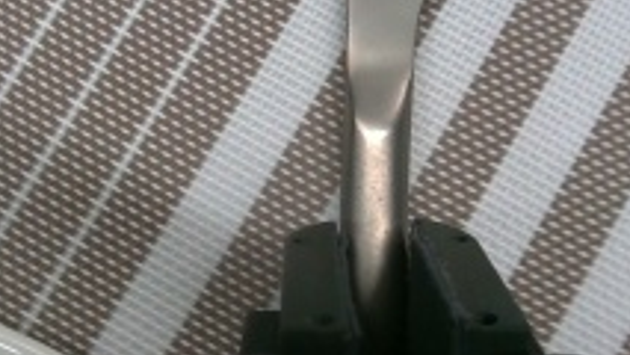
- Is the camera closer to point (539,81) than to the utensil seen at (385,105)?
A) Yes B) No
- B) No
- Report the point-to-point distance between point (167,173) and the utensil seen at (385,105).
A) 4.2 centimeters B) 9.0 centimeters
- A) 4.2 centimeters
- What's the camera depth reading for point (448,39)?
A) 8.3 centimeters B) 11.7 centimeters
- B) 11.7 centimeters
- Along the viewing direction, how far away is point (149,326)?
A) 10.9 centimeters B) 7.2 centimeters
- A) 10.9 centimeters
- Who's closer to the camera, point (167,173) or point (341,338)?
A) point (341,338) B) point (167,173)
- A) point (341,338)
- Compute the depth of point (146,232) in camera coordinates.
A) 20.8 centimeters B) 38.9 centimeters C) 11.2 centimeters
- C) 11.2 centimeters
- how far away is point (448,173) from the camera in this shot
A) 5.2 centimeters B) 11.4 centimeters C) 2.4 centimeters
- B) 11.4 centimeters
